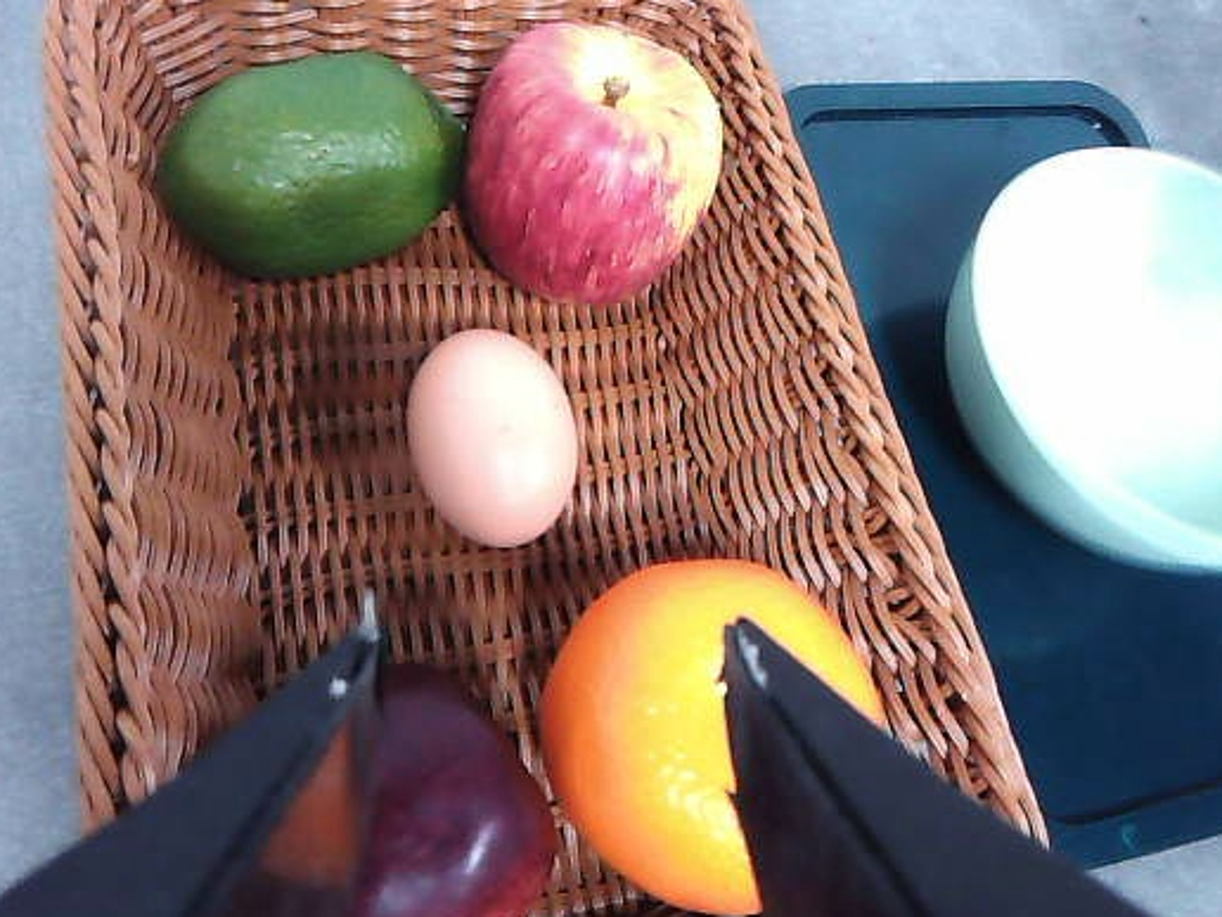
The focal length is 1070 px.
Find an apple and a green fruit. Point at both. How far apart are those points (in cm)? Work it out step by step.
Apple: pixel (593, 159), depth: about 27.4 cm
Green fruit: pixel (311, 164), depth: about 27.3 cm
Gap across the image: about 7.1 cm
Depth gap = 27.4 - 27.3 = 0.1 cm
Distance = sqrt(gap across the image^2 + depth gap^2) = sqrt(7.1^2 + 0.1^2) = 7.1 cm
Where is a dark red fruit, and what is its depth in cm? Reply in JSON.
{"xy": [451, 837], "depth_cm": 20.7}
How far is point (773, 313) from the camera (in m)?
0.305
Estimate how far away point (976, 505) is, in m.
0.350
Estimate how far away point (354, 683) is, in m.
0.109
